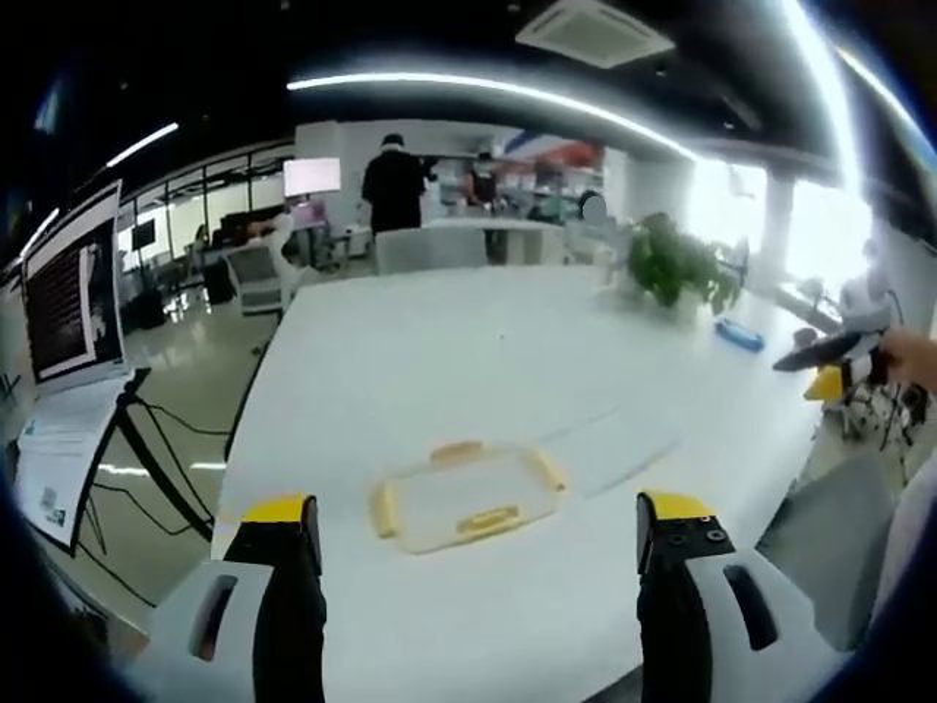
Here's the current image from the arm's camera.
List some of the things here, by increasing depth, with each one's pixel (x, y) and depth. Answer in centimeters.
clear plastic container: [467, 492], 31.3 cm
green potted plant: [663, 261], 73.4 cm
gray office chair: [413, 249], 111.3 cm
gray office chair: [256, 281], 172.8 cm
monitor: [302, 176], 215.0 cm

